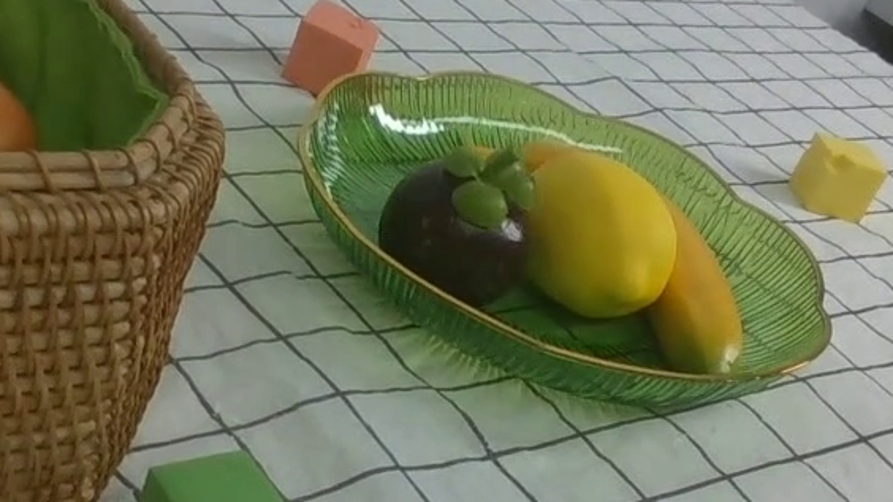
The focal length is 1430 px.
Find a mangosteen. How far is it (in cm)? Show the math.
Position in the image: (450, 230)
Edge pixels: (381, 218), (524, 230)
Size in the image = sqrt((524 - 381)^2 + (230 - 218)^2) = 144 px
Actual size ≈ 6.1 cm
Depth = focal length * actual size / size in the image = 1430 * 6.1 / 144 = 60.6 cm
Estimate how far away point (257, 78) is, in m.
0.762
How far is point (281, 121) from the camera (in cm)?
73.1
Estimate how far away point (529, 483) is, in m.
0.547
